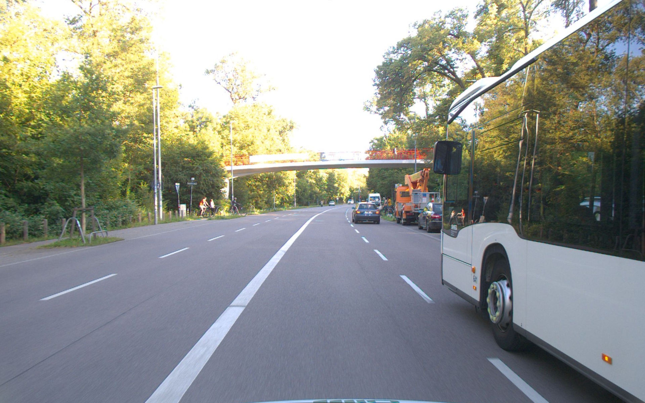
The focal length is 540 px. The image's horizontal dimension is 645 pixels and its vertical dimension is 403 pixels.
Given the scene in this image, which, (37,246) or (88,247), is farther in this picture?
(37,246)

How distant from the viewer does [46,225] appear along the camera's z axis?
23975mm

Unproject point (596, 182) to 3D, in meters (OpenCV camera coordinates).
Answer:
(2.47, -0.13, 4.98)

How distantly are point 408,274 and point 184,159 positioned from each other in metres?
50.1

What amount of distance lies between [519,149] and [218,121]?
74.2 metres

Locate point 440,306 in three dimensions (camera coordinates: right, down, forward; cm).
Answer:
(165, 151, 796)

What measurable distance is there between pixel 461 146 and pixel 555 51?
280 cm

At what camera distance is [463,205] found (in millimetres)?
7237

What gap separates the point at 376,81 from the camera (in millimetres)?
41510

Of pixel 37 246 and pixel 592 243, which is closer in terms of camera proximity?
pixel 592 243

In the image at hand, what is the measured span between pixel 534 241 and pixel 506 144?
127cm

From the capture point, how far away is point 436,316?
730cm

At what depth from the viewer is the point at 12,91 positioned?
72.9 ft

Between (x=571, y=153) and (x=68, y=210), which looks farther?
(x=68, y=210)

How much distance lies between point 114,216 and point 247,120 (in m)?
46.4

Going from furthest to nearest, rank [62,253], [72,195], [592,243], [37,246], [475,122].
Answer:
[72,195], [37,246], [62,253], [475,122], [592,243]

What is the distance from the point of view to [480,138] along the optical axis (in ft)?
23.5

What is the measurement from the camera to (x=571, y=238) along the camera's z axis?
4119 mm

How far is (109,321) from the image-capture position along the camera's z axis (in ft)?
22.0

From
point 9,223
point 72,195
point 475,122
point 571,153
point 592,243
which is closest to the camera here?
point 592,243

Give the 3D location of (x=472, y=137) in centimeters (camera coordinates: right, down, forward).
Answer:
(196, -79, 736)

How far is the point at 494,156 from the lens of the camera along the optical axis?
19.8 ft

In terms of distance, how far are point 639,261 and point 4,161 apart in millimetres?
26355
